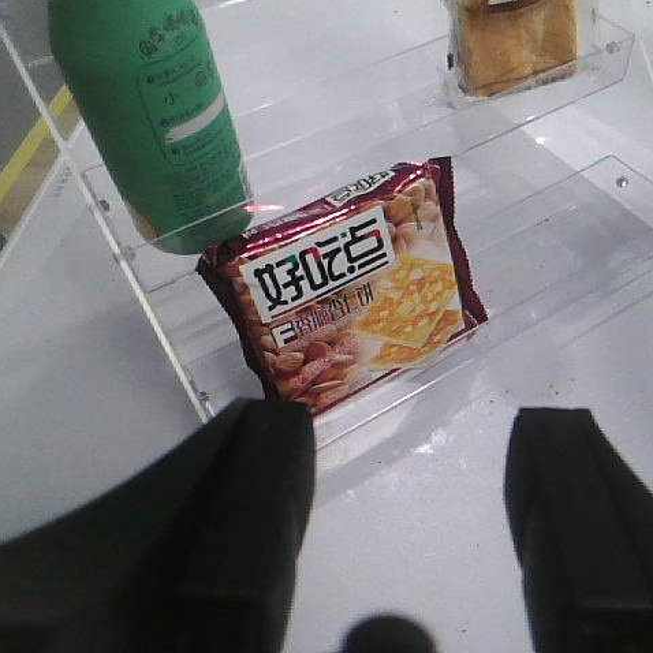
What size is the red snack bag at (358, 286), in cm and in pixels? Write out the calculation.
Real span: about 13.7 cm
Endpoints: (240, 340), (459, 241)
Apparent span = sqrt((459 - 240)^2 + (340 - 241)^2) = 240 px
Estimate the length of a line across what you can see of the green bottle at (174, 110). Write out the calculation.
Real span: about 6.2 cm
Endpoints: (92, 134), (223, 96)
Apparent span = sqrt((223 - 92)^2 + (134 - 96)^2) = 136 px
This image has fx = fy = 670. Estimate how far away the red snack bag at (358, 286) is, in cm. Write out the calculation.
Depth = focal length * real span / apparent span = 670 * 13.7 / 240 = 38.2 cm
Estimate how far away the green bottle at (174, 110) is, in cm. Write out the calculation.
Depth = focal length * real span / apparent span = 670 * 6.2 / 136 = 30.5 cm
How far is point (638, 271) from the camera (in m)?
0.480
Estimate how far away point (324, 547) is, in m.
0.361
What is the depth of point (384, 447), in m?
0.397
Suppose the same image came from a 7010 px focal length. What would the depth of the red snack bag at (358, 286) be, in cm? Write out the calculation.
Depth = focal length * real span / apparent span = 7010 * 13.7 / 240 = 400.2 cm
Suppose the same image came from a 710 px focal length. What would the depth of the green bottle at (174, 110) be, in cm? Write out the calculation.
Depth = focal length * real span / apparent span = 710 * 6.2 / 136 = 32.4 cm
